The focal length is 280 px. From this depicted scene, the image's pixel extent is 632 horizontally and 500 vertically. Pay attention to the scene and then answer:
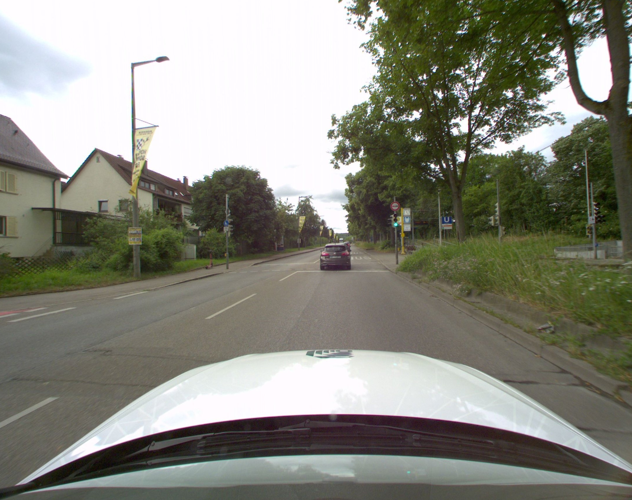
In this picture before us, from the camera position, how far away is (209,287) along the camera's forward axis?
11.3 metres

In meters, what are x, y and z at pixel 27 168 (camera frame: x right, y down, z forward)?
(-19.86, -5.58, 20.14)

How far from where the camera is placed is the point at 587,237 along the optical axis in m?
24.3

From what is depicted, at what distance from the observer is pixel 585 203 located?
25.3m

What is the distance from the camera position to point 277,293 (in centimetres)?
912

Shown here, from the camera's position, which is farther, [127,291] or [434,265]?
[127,291]

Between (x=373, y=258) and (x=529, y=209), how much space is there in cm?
1867

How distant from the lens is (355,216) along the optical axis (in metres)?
43.8

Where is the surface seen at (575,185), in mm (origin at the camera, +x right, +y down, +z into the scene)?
(25069, -6137, 26325)

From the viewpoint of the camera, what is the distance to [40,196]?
839 inches

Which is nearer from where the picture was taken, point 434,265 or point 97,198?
point 434,265

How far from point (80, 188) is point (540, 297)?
40.6 meters

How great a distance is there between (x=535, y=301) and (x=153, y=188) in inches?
1539

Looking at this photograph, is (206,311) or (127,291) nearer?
(206,311)

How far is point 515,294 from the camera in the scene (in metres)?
5.27

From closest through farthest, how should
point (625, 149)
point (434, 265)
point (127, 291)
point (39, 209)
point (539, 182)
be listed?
point (625, 149) < point (434, 265) < point (127, 291) < point (39, 209) < point (539, 182)

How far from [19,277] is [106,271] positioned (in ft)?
9.72

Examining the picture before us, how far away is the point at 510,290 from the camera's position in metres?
5.45

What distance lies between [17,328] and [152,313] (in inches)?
97.5

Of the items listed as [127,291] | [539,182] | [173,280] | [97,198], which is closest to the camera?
[127,291]

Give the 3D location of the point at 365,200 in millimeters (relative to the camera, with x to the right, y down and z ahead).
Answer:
(5840, -5753, 32694)

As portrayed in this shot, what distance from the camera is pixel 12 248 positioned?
19628 mm

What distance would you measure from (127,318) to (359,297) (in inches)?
220
